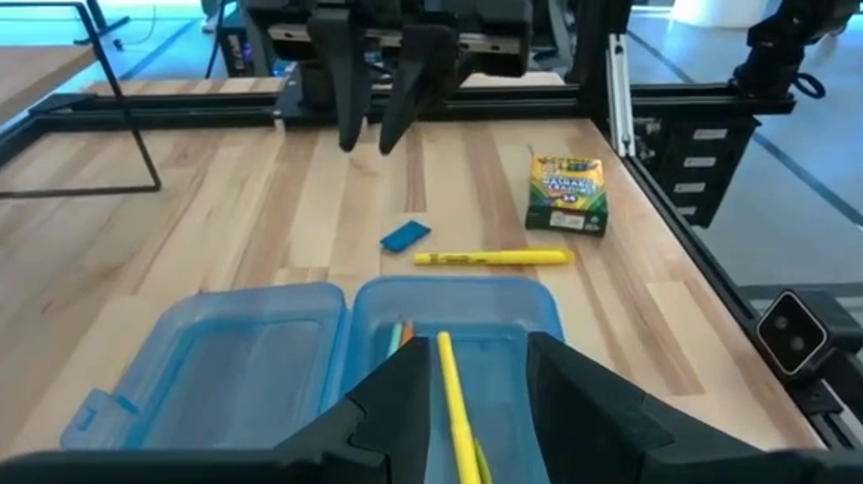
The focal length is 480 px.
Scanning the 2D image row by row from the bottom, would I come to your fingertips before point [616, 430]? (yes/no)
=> No
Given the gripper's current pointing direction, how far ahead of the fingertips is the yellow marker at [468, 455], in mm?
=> 126
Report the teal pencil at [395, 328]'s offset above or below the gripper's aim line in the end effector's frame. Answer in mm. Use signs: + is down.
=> 107
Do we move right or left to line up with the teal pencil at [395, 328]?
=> left
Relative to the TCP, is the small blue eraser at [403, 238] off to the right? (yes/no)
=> No
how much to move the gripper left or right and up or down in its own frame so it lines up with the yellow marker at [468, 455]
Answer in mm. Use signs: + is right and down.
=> (10, 137)
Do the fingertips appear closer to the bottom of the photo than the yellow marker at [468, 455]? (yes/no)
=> No
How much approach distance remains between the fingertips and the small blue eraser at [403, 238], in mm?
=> 333
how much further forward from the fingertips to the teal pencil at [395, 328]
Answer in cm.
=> 22.6
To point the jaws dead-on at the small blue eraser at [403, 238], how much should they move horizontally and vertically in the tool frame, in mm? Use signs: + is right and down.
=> (-38, 67)
